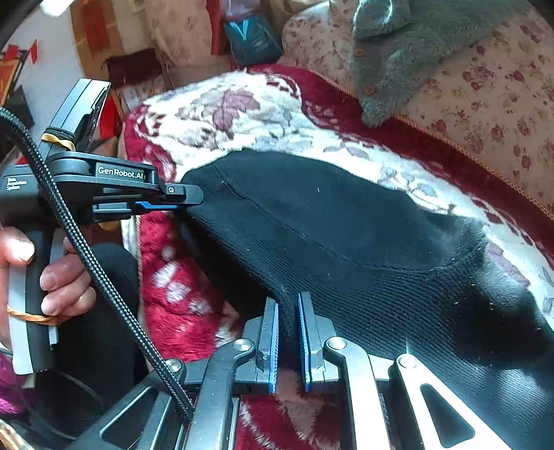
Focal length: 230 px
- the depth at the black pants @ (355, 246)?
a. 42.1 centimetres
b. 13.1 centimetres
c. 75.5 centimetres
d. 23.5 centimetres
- b. 13.1 centimetres
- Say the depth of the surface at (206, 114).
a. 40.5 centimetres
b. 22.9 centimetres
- a. 40.5 centimetres
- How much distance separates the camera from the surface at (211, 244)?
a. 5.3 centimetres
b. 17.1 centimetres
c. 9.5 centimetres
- b. 17.1 centimetres
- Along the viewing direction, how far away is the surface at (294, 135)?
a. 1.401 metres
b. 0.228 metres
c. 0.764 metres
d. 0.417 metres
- d. 0.417 metres
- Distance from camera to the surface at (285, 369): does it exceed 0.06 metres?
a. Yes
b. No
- a. Yes
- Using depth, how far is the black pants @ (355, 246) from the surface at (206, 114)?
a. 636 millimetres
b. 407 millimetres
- b. 407 millimetres
